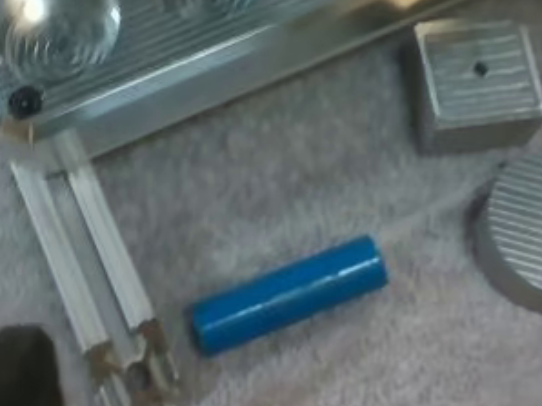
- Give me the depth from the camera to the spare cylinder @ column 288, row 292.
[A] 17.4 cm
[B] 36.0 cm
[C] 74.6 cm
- B
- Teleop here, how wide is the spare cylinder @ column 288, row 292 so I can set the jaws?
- 1.7 cm.
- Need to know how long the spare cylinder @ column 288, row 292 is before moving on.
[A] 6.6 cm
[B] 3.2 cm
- A
